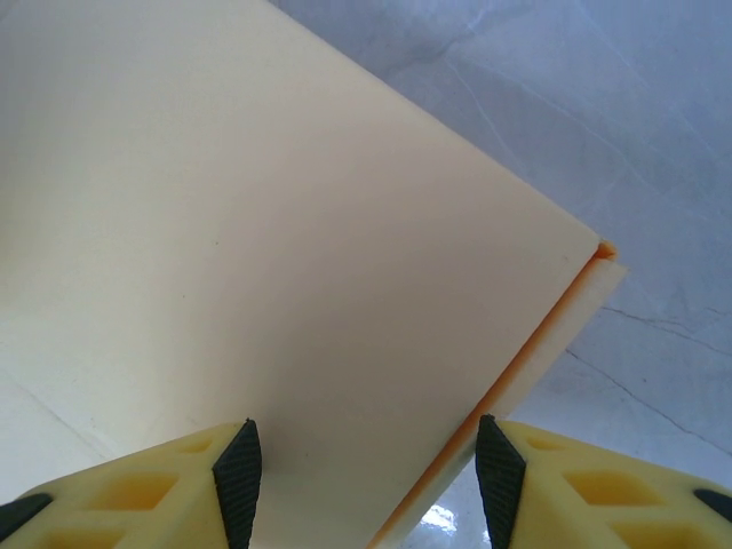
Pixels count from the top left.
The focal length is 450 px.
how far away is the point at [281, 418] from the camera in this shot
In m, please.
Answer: I'd estimate 0.099 m.
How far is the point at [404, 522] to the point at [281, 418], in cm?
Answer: ~3.6 cm
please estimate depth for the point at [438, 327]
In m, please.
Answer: I'd estimate 0.095 m.
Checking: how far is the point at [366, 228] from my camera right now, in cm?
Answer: Roughly 9.7 cm.
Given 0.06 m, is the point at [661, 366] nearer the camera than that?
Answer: No
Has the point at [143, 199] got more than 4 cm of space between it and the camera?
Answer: Yes
